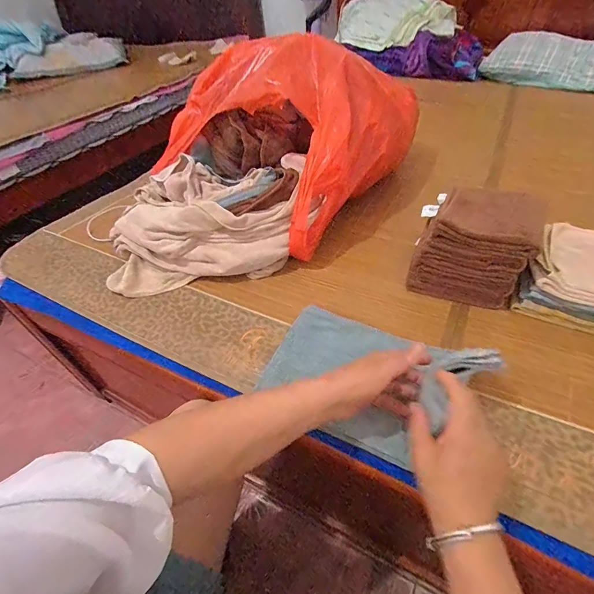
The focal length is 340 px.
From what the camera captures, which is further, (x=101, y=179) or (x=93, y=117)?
(x=101, y=179)

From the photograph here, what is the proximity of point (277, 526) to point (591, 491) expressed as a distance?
0.62 metres

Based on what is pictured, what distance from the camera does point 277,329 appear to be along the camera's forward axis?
21.51 inches

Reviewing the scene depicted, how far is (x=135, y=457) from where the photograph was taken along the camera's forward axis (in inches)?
12.35

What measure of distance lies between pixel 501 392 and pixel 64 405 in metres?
1.16

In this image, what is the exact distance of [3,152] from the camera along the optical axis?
1.15 meters

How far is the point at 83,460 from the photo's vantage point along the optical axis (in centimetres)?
27.1

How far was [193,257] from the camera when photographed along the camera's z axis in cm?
59.4

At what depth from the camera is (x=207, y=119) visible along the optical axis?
2.298 ft

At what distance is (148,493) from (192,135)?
2.188ft

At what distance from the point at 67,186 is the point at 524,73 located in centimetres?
201.8

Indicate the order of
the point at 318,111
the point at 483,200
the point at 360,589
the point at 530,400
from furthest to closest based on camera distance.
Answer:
the point at 360,589 > the point at 318,111 > the point at 483,200 > the point at 530,400

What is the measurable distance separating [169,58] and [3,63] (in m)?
0.87

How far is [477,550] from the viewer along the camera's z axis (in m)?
0.28

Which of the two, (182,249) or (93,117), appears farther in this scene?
(93,117)

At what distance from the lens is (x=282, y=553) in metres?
0.73

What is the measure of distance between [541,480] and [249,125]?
70.6cm

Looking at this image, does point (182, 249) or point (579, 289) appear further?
point (182, 249)

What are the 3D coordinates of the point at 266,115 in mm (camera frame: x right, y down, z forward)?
(-59, -354, 654)

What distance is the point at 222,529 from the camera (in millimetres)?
469

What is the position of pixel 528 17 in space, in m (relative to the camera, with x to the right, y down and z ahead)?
(0.988, -1.196, 1.433)

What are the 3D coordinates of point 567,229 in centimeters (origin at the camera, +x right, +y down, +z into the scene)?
(43.9, -10.9, 54.6)

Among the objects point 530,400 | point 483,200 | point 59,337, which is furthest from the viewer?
point 59,337
